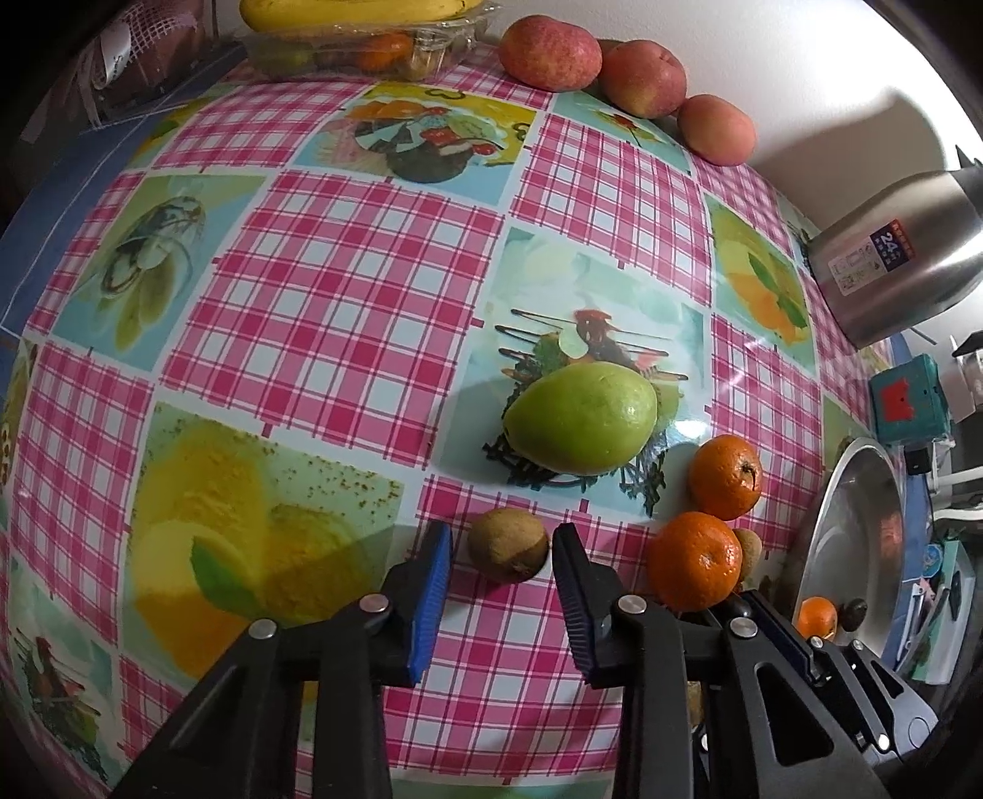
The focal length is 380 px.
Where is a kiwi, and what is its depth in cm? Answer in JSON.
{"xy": [507, 544], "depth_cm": 11.6}
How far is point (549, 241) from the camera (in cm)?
16.4
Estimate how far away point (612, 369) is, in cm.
12.1
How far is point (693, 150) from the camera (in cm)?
22.8
